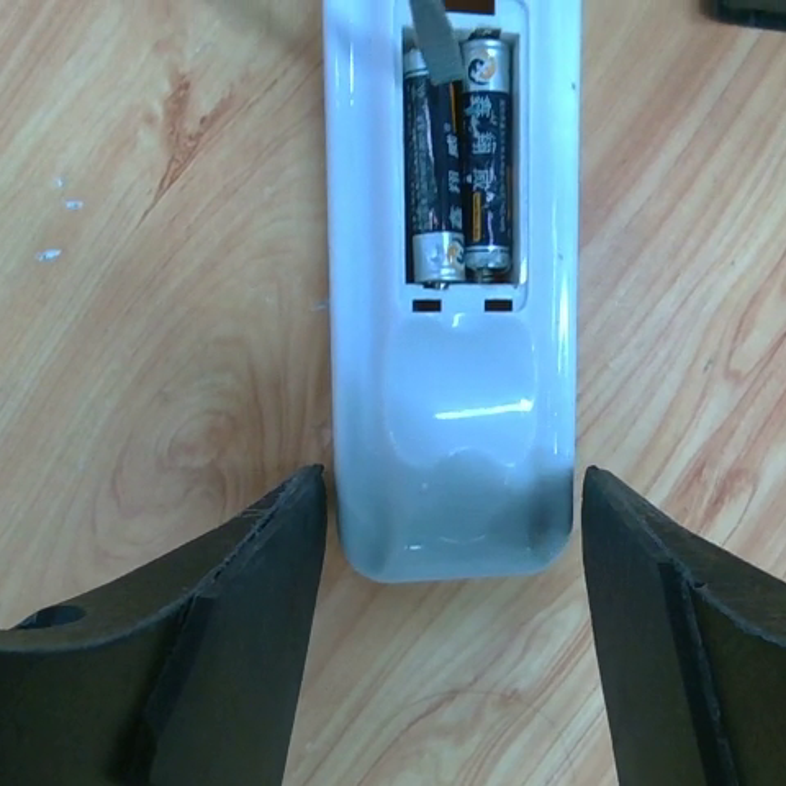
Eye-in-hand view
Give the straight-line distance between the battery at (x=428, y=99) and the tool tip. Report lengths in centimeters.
It measures 7.5 centimeters.

